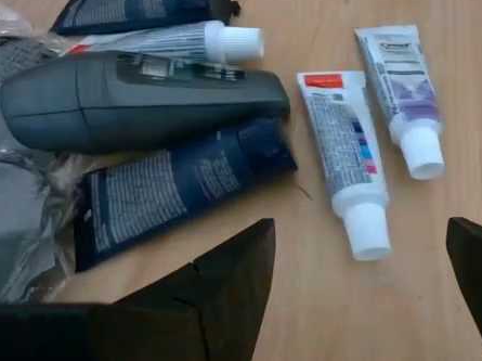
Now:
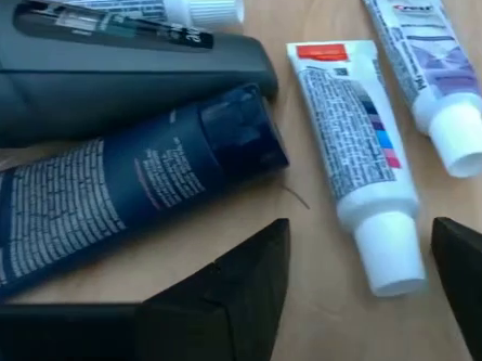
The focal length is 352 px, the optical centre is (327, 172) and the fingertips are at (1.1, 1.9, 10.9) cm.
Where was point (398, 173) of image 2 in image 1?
[374, 177]
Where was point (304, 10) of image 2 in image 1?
[310, 42]
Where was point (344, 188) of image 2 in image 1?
[337, 186]
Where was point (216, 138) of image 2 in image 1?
[249, 151]
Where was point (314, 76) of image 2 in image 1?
[317, 102]
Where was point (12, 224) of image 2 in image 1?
[110, 208]
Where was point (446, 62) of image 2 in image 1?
[415, 93]
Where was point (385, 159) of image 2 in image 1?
[365, 167]
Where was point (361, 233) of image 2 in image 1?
[346, 218]
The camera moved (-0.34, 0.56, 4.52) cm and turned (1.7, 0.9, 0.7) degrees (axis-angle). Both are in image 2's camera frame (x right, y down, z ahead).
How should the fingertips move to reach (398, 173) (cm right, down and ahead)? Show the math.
Match in image 1: (374, 177)
Lens distortion: small
With the camera's turn undone = (374, 177) rotated by (-1.7, -0.9, -0.7) degrees = (369, 187)
Shift in x = 369 − 398 = -29 px
Pixels from centre = 369 − 327 = 42 px
Depth = (focal length × move right − pixels from centre × move ahead) / shift = (352 × (-0.34) − 42 × 4.52) / (-29) = (-119.68 − 189.84) / (-29) = -309.52 / (-29) = 10.7 cm
Right of the camera = (x − centre x) × depth / focal length = (398 − 327) × 10.7 / 352 = 2.2 cm
Down from the camera = (y − centre y) × depth / focal length = (173 − 172) × 10.7 / 352 = 0.0 cm
Offset = (right, down, depth) − fingertips = (2.2, 0.0, 10.7) − (1.1, 1.9, 10.9) = (1.1, -1.9, -0.2) cm
Between the fingers? maybe
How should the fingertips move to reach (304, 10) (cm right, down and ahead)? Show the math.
Match in image 1: (310, 42)
Lens distortion: small
With the camera's turn undone = (310, 42) rotated by (-1.7, -0.9, -0.7) degrees = (303, 54)
Shift in y = 54 − 10 = 44 px
Pixels from centre = 54 − 172 = -118 px
Depth = (focal length × move down − pixels from centre × move ahead) / shift = (352 × 0.56 − (-118) × 4.52) / 44 = (197.12 − (-533.36)) / 44 = 730.48 / 44 = 16.6 cm
Right of the camera = (x − centre x) × depth / focal length = (304 − 327) × 16.6 / 352 = -1.1 cm
Down from the camera = (y − centre y) × depth / focal length = (10 − 172) × 16.6 / 352 = -7.6 cm
Offset = (right, down, depth) − fingertips = (-1.1, -7.6, 16.6) − (1.1, 1.9, 10.9) = (-2.2, -9.5, 5.7) cm
Between the fingers? no
